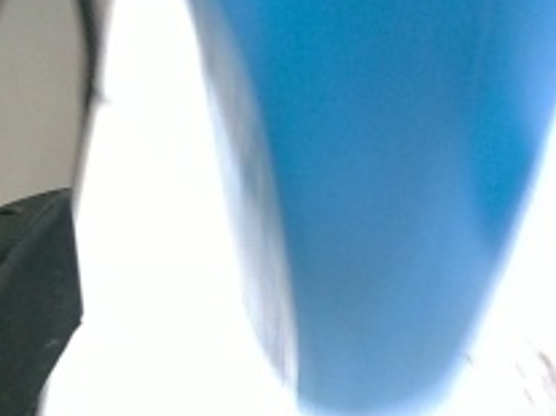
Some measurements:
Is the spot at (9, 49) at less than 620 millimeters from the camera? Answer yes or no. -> No
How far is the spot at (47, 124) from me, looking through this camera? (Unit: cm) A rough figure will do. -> 130 centimeters, roughly.
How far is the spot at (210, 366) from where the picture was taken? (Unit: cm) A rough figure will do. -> About 28 centimeters.
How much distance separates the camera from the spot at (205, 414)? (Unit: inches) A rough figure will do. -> Looks like 11 inches.
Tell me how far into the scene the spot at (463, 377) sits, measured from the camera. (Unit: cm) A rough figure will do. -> Close to 27 centimeters.
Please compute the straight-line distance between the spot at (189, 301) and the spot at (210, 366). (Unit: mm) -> My estimate is 37 millimeters.
